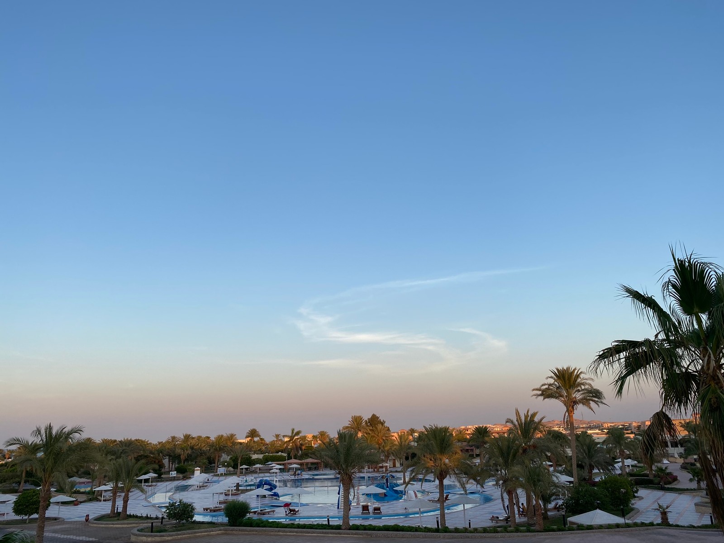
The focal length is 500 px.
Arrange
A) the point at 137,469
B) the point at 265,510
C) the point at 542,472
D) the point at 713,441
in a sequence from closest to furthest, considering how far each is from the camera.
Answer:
1. the point at 713,441
2. the point at 542,472
3. the point at 137,469
4. the point at 265,510

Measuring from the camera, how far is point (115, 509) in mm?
33406

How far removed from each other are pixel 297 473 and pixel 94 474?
1192 inches

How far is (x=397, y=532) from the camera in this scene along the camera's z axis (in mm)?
23938

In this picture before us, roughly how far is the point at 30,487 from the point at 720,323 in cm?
6224

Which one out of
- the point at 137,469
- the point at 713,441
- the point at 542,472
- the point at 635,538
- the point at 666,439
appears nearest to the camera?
the point at 713,441

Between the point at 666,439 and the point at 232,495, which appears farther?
the point at 232,495

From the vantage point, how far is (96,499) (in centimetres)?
4800

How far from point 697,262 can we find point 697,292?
0.49m

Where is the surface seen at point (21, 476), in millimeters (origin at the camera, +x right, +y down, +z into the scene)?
(-35902, 21608, 52594)

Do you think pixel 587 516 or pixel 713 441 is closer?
pixel 713 441

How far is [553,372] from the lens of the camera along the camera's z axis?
122 ft

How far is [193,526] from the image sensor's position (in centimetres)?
2661

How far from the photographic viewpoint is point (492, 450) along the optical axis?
91.2 feet

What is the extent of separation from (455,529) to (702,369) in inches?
776

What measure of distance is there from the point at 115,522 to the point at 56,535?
359cm

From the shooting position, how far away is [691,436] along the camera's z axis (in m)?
51.6

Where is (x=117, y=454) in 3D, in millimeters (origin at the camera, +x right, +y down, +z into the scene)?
(-25983, 19397, 53062)

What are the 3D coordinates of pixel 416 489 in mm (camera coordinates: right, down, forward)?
(5298, 21214, 48531)

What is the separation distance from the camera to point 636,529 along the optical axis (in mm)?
22781

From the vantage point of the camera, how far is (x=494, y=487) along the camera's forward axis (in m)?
54.9

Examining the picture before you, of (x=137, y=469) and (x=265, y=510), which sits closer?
(x=137, y=469)

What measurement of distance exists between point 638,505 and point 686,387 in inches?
1194
